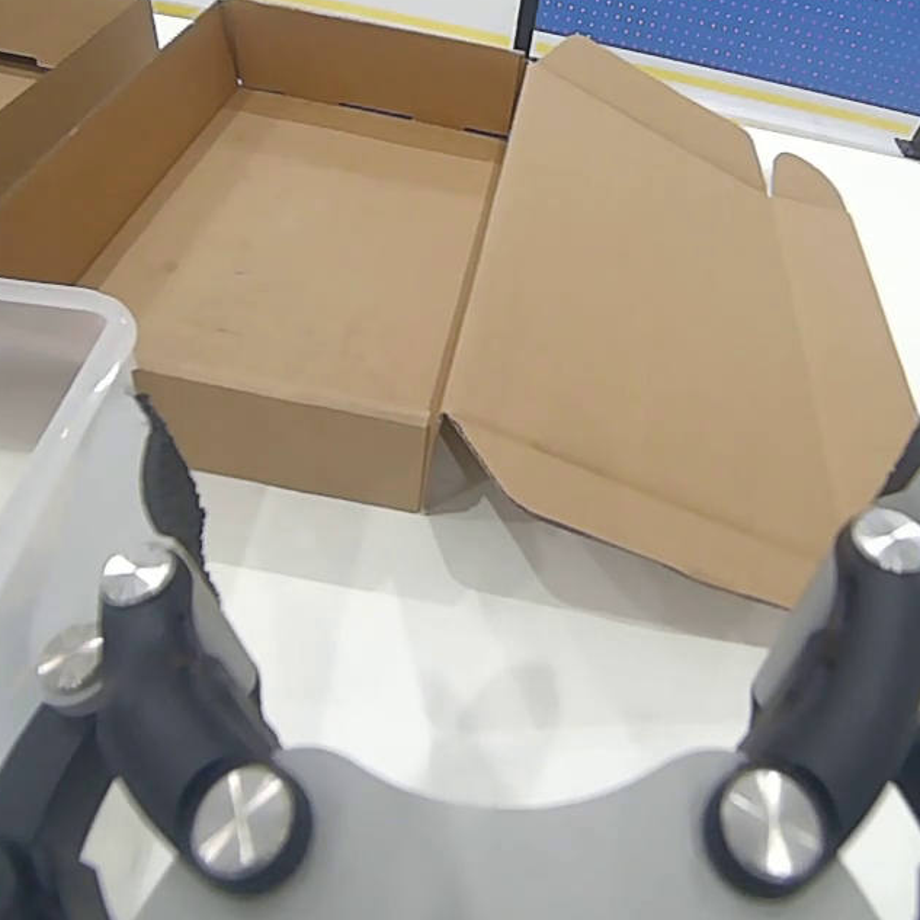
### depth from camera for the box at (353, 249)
Roughly 411 mm from the viewpoint.

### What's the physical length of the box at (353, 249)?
around 484 mm

